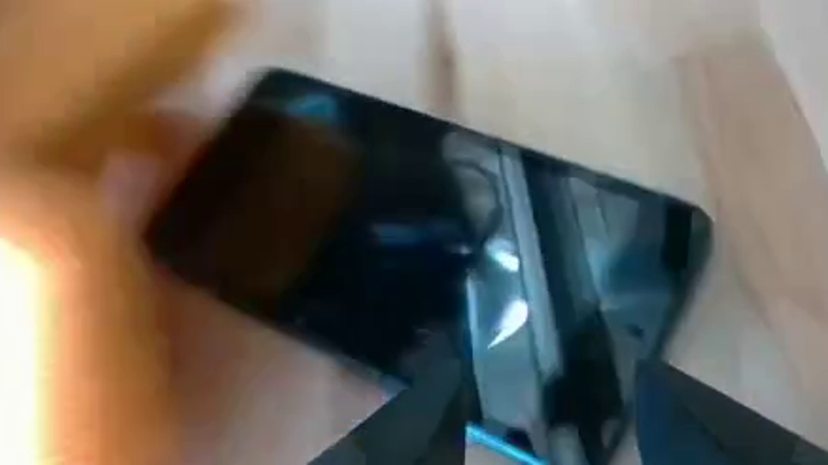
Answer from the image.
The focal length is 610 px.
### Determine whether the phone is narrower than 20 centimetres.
yes

